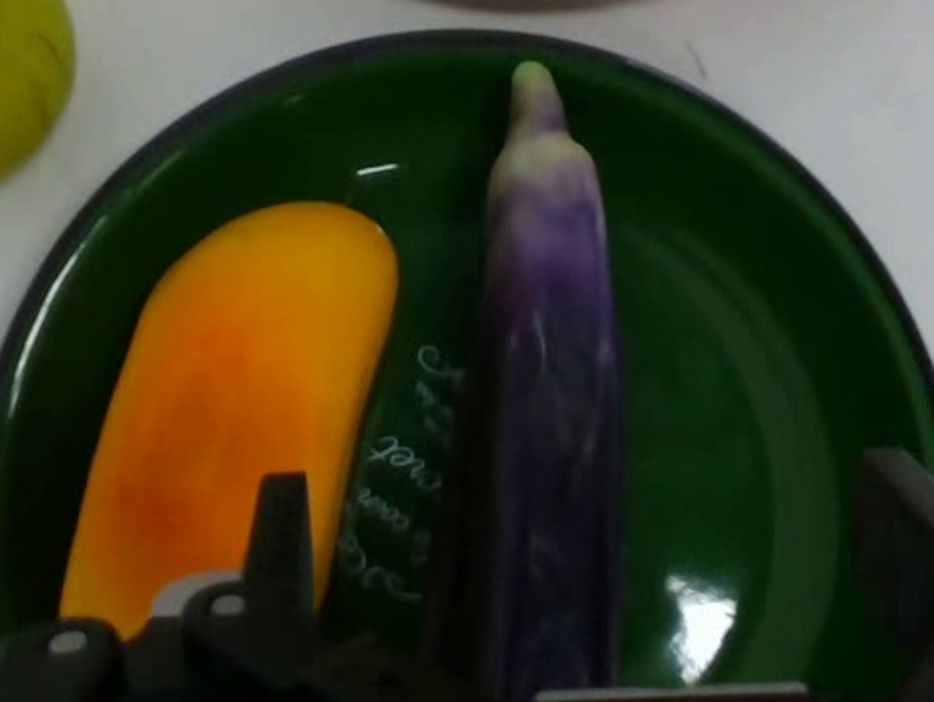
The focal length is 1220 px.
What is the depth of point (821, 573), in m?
0.291
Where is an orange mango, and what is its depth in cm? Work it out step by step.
Pixel: (259, 338)
Opposite edges: (115, 392), (353, 450)
Apparent size = √((353 - 115)² + (450 - 392)²) = 245 px
Physical size ≈ 5.3 cm
Distance = focal length · physical size / apparent size = 1220 · 5.3 / 245 = 26.4 cm
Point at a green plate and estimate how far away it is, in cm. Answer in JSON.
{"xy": [775, 357], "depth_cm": 29.9}
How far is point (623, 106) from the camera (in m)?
0.286
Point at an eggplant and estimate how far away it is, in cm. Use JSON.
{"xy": [524, 565], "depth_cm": 26.1}
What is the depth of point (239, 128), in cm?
28.9
